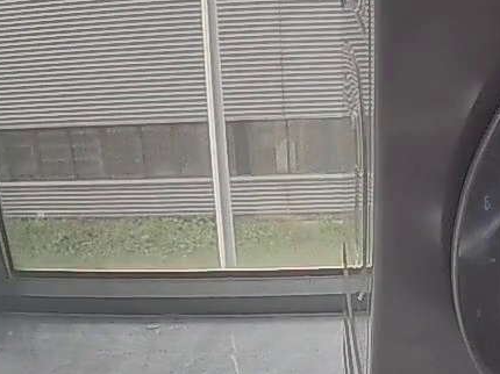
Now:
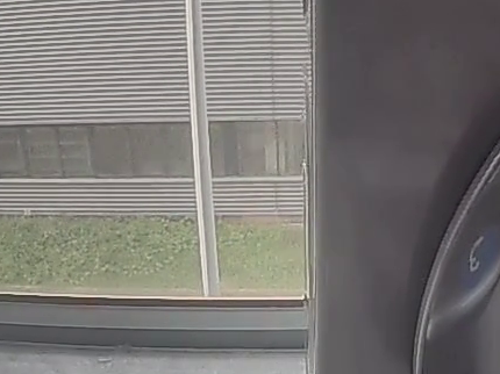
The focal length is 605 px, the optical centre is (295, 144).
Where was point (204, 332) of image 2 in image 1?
[244, 301]
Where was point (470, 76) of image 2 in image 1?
[487, 44]
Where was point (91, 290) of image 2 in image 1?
[137, 266]
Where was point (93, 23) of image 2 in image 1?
[141, 19]
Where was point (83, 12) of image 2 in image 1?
[132, 8]
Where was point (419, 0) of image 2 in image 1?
out of view
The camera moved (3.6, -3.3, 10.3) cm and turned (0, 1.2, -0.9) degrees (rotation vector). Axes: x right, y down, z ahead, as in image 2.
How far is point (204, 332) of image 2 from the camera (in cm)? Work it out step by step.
Same point in image 1: (244, 301)
Lens distortion: too large to triangulate
Estimated depth ≈ 105.0 cm
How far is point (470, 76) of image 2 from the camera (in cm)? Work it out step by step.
Same point in image 1: (487, 44)
Lens distortion: too large to triangulate
Estimated depth ≈ 32.0 cm
